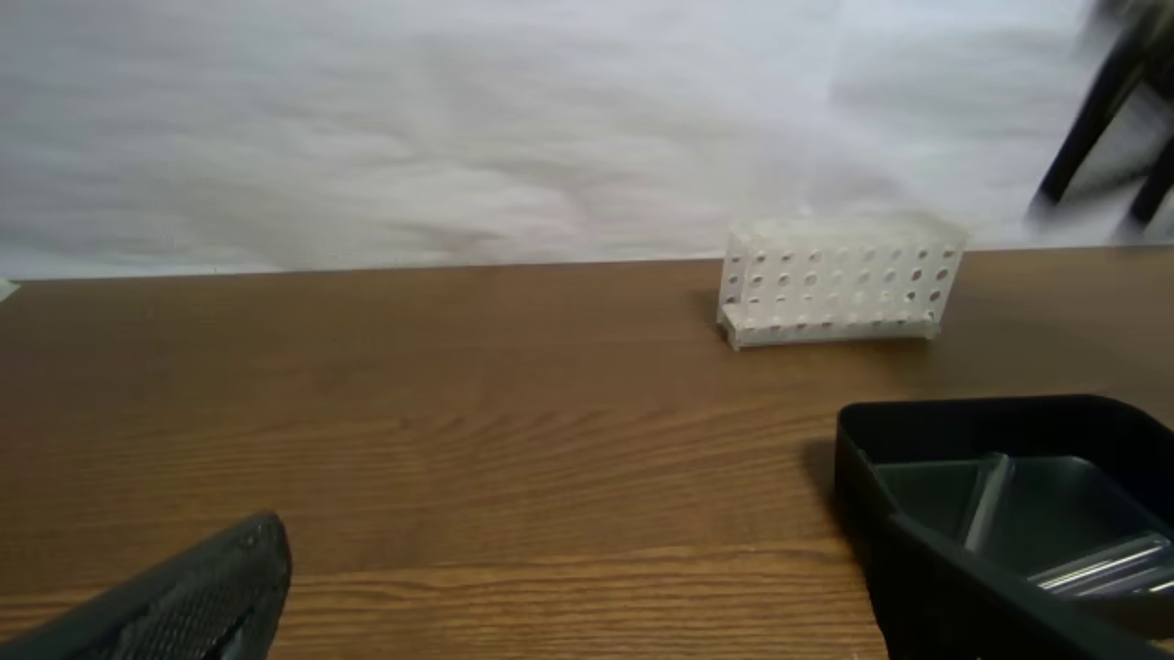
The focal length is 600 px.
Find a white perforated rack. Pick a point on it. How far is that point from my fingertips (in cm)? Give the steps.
Where the fingertips would meet: at (576, 551), depth: about 9.7 cm
White perforated rack: at (830, 277), depth: about 46.2 cm
Forward = object depth - fingertip depth = 46.2 - 9.7 = 36.5 cm
Right of the fingertips: about 19.8 cm
Down from the fingertips: about -7.8 cm
Distance = sqrt(forward^2 + right^2 + down^2) = sqrt(36.5^2 + 19.8^2 + (-7.8)^2) = 42.3 cm
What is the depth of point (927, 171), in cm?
61.9
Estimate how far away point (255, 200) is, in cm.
58.9
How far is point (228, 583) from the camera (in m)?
0.082
